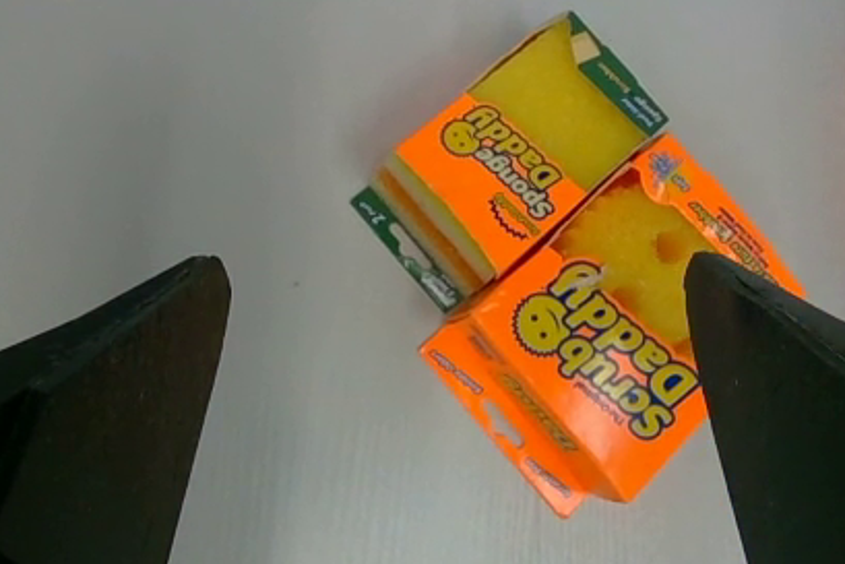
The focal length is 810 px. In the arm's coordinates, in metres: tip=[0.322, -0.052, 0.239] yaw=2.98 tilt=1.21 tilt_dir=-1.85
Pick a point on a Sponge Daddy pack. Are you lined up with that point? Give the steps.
Sponge Daddy pack: pixel (472, 191)
Where the gripper would land if lowered straight down: (316, 373)
Offset right in the image ≈ 0.055 m
Offset up in the image ≈ 0.072 m
Image right, in the arm's axes = (cos(yaw), sin(yaw)) = (cos(2.98), sin(2.98)) = (-0.987, 0.161)
Image up, in the arm's axes = (-sin(yaw), cos(yaw)) = (-0.161, -0.987)
Move = offset right × image right + offset up × image up = 0.055 × (-0.987, 0.161) + 0.072 × (-0.161, -0.987) = (-0.066, -0.062) m
Goal = tip + move = (0.322, -0.052) + (-0.066, -0.062) = (0.256, -0.114) m
Length of the move = √((-0.066)² + (-0.062)²) = 0.091 m
Lined up (within 0.02 m)? 0.091 ≥ 0.02, so no
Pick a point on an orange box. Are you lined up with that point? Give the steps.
Orange box: pixel (569, 358)
Where the gripper would land if lowered straight down: (316, 373)
Offset right in the image ≈ 0.101 m
Offset up in the image ≈ 0.004 m
Image right, in the arm's axes = (cos(yaw), sin(yaw)) = (cos(2.98), sin(2.98)) = (-0.987, 0.161)
Image up, in the arm's axes = (-sin(yaw), cos(yaw)) = (-0.161, -0.987)
Move = offset right × image right + offset up × image up = 0.101 × (-0.987, 0.161) + 0.004 × (-0.161, -0.987) = (-0.100, 0.012) m
Goal = tip + move = (0.322, -0.052) + (-0.100, 0.012) = (0.222, -0.040) m
Length of the move = √((-0.100)² + 0.012²) = 0.101 m
Lined up (within 0.02 m)? 0.101 ≥ 0.02, so no
